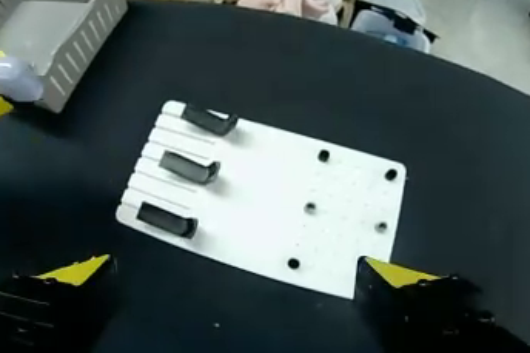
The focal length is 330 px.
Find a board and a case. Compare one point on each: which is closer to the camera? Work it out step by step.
Board: at (339, 219), depth ~ 32.2 cm
Case: at (11, 77), depth ~ 18.3 cm
Comparison: 18.3 < 32.2
Closer: case
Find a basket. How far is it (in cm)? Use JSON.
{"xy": [57, 17], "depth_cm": 51.1}
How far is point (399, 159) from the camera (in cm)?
35.0
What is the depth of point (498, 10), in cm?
144.5
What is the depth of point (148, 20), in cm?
47.7
